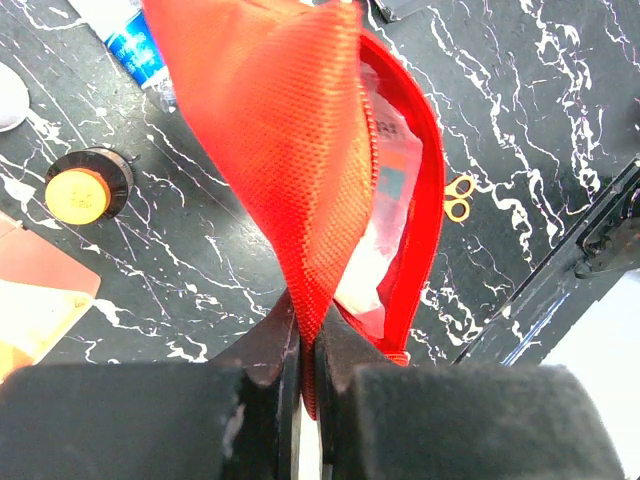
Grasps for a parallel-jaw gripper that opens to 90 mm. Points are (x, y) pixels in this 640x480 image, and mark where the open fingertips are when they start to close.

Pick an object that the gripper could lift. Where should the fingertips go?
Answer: [[56, 226], [123, 145]]

